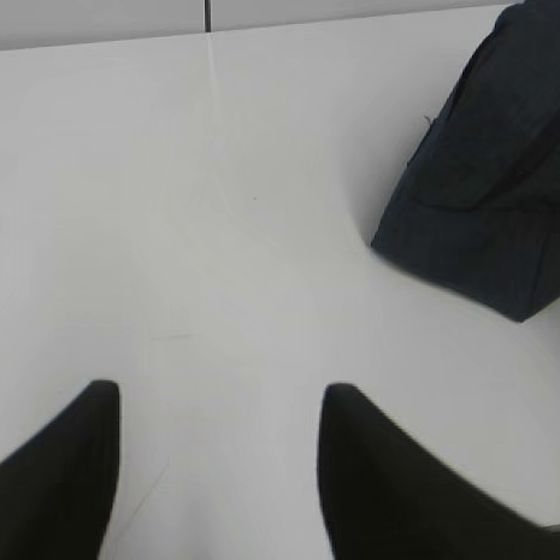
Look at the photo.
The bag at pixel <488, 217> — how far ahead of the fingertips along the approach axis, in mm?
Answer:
202 mm
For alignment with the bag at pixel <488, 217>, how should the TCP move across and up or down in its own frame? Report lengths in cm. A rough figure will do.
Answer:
14 cm right and 2 cm down
